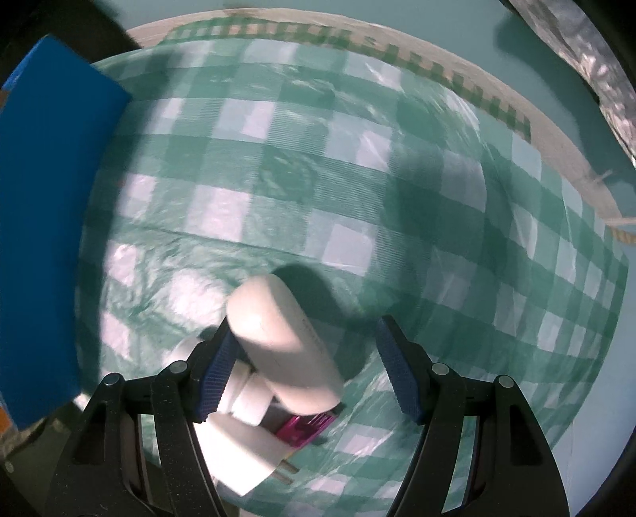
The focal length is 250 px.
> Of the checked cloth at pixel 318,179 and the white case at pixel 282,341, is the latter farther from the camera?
No
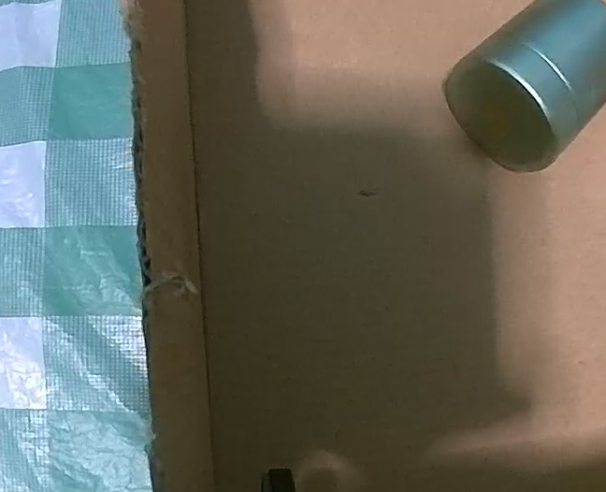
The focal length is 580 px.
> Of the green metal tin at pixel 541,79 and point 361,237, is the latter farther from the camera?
Yes
